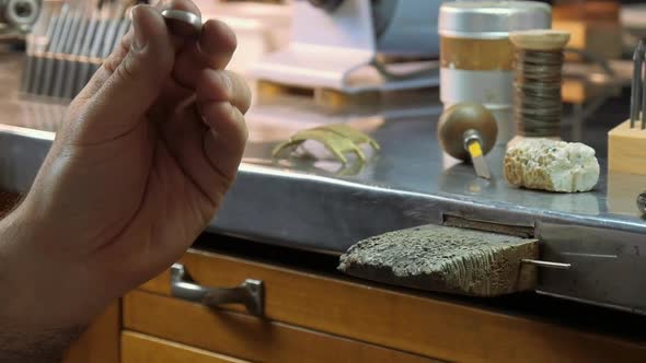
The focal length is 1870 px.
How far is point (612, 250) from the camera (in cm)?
116.2
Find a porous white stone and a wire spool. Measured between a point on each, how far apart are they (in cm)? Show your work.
Porous white stone: at (552, 165), depth ~ 124.3 cm
Wire spool: at (538, 82), depth ~ 136.5 cm
Offset across the image ~ 6.2 cm
Depth offset = 136.5 - 124.3 = 12.2 cm
Straight-line distance = sqrt(offset across the image**2 + depth offset**2) = sqrt(6.2**2 + 12.2**2) = 13.7 cm
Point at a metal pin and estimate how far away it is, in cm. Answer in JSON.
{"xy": [546, 264], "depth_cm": 118.0}
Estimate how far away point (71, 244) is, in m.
1.125
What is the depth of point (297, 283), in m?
1.320
